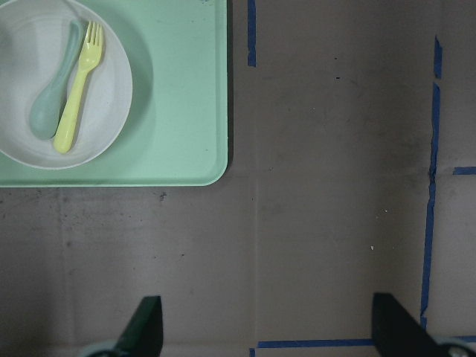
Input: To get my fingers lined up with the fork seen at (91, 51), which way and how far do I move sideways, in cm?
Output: Lining my fingers up with the fork seen at (91, 51) takes a sideways move of 19.0cm to the left.
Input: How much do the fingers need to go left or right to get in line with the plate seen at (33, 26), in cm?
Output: The lateral shift required before the jaws line up with the plate seen at (33, 26) is 26.0cm to the left.
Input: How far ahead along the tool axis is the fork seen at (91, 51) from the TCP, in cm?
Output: Looking down the gripper's axis, the fingertips are behind the fork seen at (91, 51) by 26.9cm.
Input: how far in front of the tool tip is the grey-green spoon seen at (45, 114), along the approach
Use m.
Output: In the gripper's forward direction, the gap from the tips to the grey-green spoon seen at (45, 114) measures 0.274m.
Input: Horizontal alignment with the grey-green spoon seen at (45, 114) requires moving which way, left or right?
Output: To line up with the grey-green spoon seen at (45, 114), the gripper must shift left.
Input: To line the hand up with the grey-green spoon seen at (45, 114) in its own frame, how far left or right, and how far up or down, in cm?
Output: Aligning the claw with the grey-green spoon seen at (45, 114) in the tool frame takes 25.2cm to the left and 11.2cm up.
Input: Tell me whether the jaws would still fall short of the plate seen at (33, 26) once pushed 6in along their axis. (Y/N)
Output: Y
